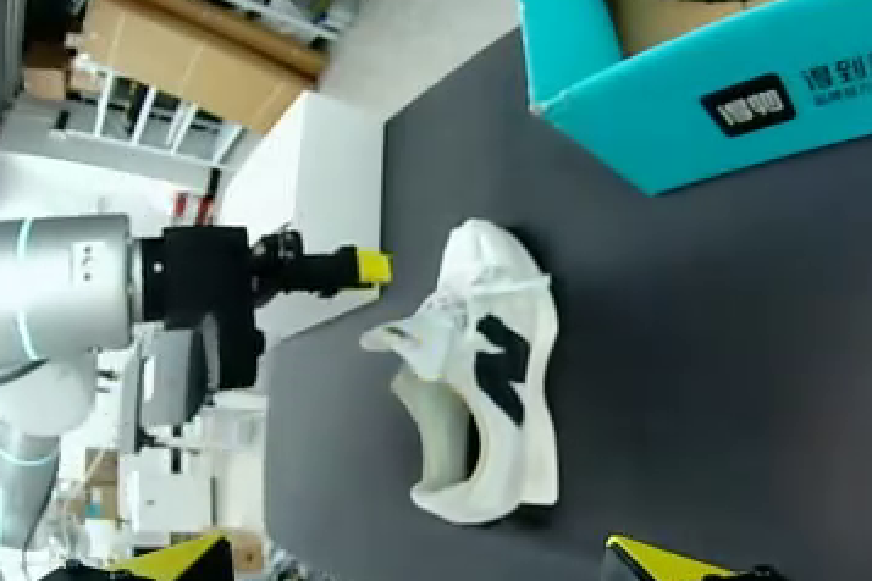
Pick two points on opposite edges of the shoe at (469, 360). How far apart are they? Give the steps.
Real span ≈ 22.4 cm
Endpoints: (441, 264), (512, 507)
Span in pixels = √((512 − 441)² + (507 − 264)²) = 253 px
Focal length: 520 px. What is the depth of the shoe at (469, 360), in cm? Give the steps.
Distance = focal length × real span ÷ span in pixels = 520 × 22.4 ÷ 253 = 46.0 cm
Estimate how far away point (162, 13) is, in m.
2.476
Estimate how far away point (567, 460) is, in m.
0.435
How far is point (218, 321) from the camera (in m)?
0.325
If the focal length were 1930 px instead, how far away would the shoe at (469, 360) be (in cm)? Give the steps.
Distance = focal length × real span ÷ span in pixels = 1930 × 22.4 ÷ 253 = 170.9 cm
